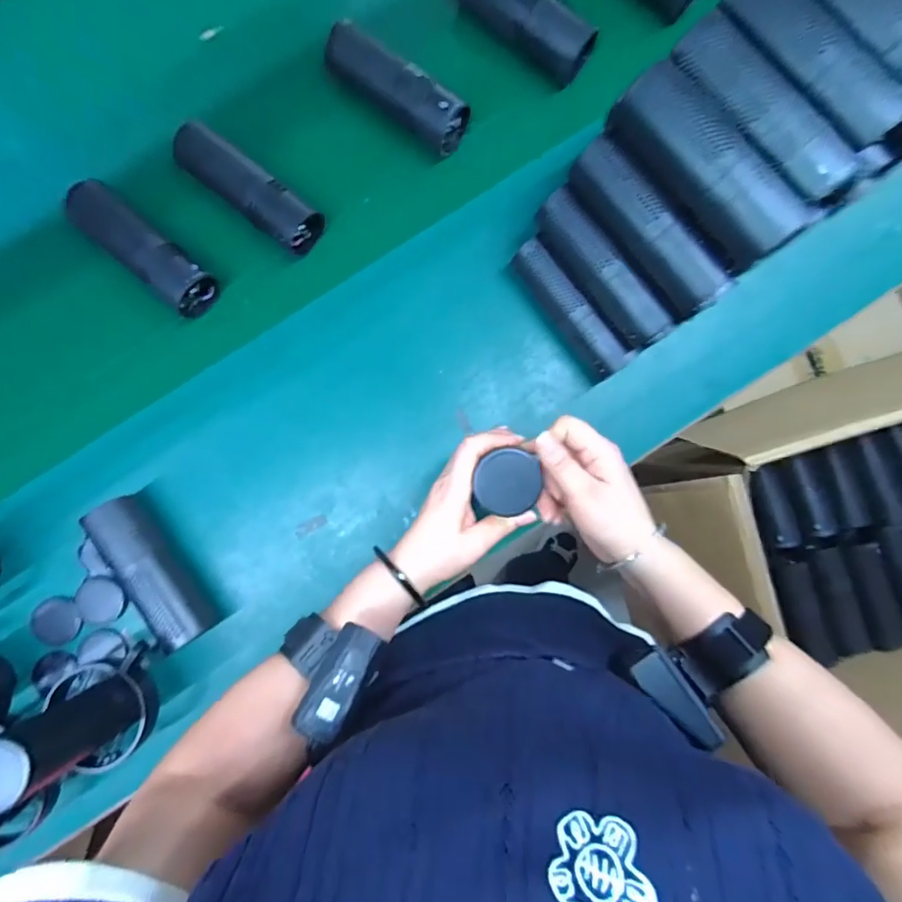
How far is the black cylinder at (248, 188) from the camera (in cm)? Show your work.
Opposite edges: (176, 133), (316, 242)
True size ≈ 19.5 cm
Size in pixels = √((316 - 176)² + (242 - 133)²) = 177 px
Focal length ≈ 500 px
Distance = focal length × true size / size in pixels = 500 × 19.5 / 177 = 55.1 cm
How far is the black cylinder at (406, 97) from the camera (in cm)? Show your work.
Opposite edges: (329, 34), (463, 136)
True size ≈ 18.2 cm
Size in pixels = √((463 - 329)² + (136 - 34)²) = 168 px
Distance = focal length × true size / size in pixels = 500 × 18.2 / 168 = 54.2 cm
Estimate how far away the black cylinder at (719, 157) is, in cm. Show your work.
Opposite edges: (629, 88), (782, 245)
True size ≈ 17.0 cm
Size in pixels = √((782 - 629)² + (245 - 88)²) = 219 px
Distance = focal length × true size / size in pixels = 500 × 17.0 / 219 = 38.8 cm
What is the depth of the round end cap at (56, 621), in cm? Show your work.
Opposite edges: (29, 622), (82, 622)
True size ≈ 5.7 cm
Size in pixels = 82 - 29 = 53 px
Distance = focal length × true size / size in pixels = 500 × 5.7 / 53 = 53.8 cm
